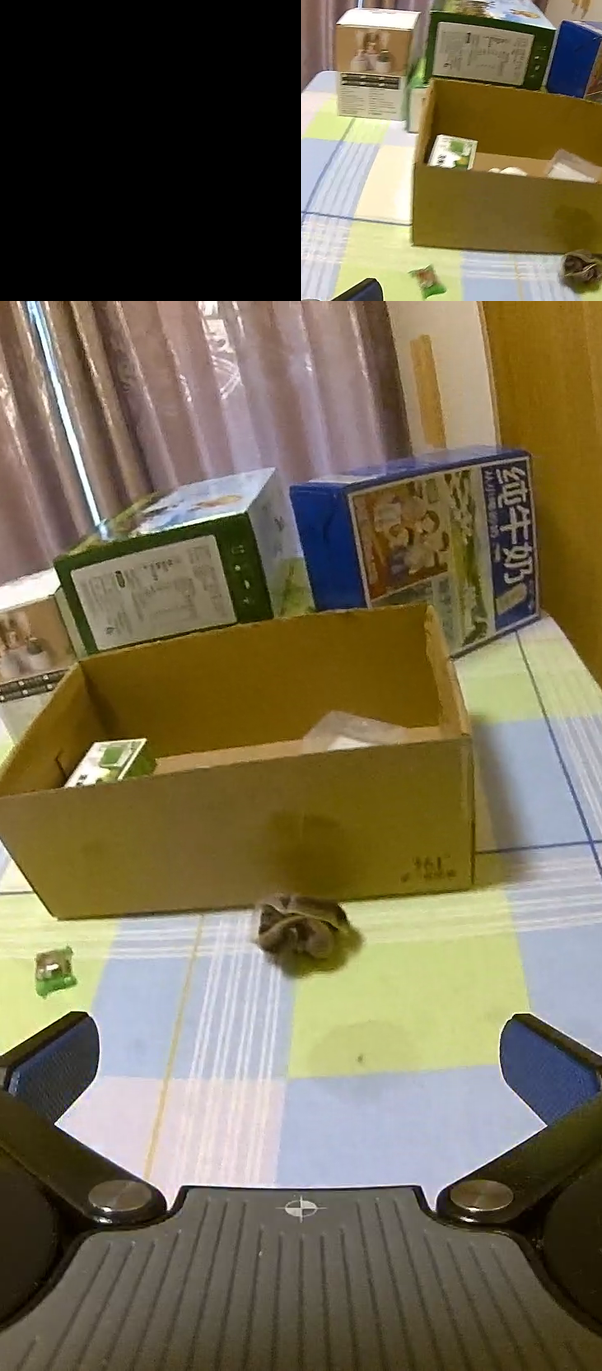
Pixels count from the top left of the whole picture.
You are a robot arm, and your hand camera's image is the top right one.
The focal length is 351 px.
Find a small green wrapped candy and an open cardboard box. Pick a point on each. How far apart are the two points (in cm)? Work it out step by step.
Small green wrapped candy: pixel (426, 277), depth ≈ 38.5 cm
Open cardboard box: pixel (531, 218), depth ≈ 40.9 cm
Difference across the image ≈ 13.7 cm
Depth difference = 40.9 − 38.5 = 2.4 cm
Straight-line distance = √(difference across the image² + depth difference²) = √(13.7² + 2.4²) = 13.9 cm
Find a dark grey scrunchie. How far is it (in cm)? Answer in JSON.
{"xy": [583, 268], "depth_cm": 40.9}
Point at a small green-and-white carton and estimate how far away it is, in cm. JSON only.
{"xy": [453, 152], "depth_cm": 46.8}
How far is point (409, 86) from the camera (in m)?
0.559
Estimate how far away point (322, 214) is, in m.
0.435
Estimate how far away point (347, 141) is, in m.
0.556
